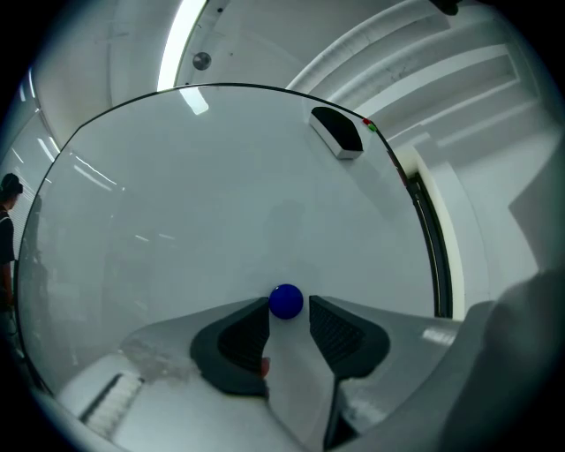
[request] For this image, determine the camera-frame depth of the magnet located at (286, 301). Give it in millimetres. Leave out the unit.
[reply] 98
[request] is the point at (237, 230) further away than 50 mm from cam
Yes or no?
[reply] Yes
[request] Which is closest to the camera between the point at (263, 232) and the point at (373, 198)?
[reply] point at (263, 232)
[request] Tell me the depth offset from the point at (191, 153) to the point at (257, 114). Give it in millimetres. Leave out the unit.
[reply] 56
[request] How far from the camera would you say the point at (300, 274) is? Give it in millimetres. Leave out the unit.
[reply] 121
